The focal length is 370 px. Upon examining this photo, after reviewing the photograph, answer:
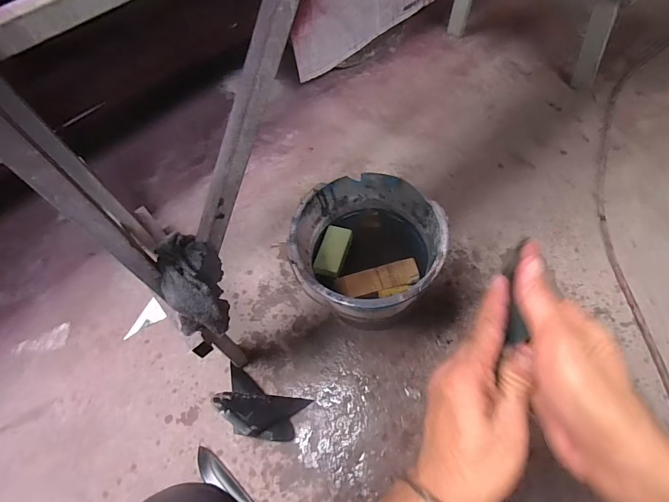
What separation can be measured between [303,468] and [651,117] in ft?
3.968

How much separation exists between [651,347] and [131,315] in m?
1.083

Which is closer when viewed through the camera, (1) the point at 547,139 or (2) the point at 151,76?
(1) the point at 547,139

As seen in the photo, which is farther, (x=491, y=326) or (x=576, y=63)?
(x=576, y=63)

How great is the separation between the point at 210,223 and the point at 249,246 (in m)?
0.461

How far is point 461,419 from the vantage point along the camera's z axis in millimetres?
269

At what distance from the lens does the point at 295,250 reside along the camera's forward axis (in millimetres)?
626

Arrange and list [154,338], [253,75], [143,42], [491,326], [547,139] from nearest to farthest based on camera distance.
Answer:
[491,326] < [253,75] < [154,338] < [547,139] < [143,42]

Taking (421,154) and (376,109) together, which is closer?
(421,154)

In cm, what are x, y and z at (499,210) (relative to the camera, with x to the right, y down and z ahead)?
(39.6, -9.8, 89.7)

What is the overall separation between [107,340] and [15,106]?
54.3cm

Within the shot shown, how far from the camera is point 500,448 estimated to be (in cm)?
26.0

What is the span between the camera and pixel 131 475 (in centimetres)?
69.7

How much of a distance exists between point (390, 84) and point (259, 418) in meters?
1.035

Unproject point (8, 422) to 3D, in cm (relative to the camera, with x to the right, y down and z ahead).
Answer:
(-66.4, 35.1, 76.0)

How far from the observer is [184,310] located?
0.482 m

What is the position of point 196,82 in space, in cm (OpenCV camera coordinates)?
(-46.7, -57.3, 126.3)

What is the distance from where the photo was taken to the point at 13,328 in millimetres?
901

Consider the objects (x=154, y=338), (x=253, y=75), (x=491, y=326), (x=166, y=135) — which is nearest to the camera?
(x=491, y=326)

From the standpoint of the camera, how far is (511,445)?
0.261 metres

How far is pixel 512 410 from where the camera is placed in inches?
10.66

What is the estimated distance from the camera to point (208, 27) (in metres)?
1.228

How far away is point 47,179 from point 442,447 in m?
0.397
